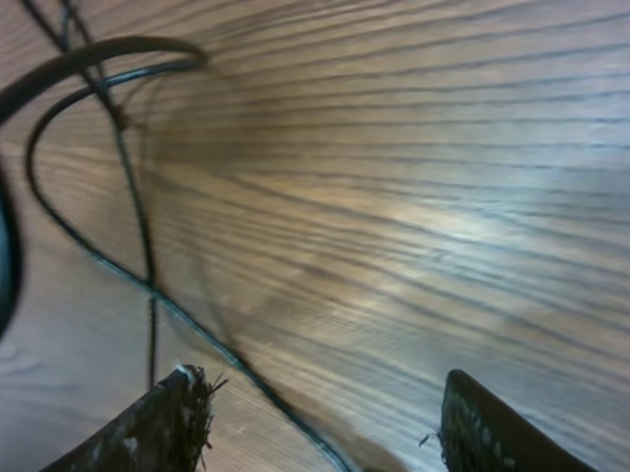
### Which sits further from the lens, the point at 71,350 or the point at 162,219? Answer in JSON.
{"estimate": "point at 71,350"}

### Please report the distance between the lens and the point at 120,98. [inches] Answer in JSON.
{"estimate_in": 10.9}

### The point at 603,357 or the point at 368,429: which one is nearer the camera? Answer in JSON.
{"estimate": "point at 603,357"}

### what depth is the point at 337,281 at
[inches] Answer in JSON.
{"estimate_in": 7.8}

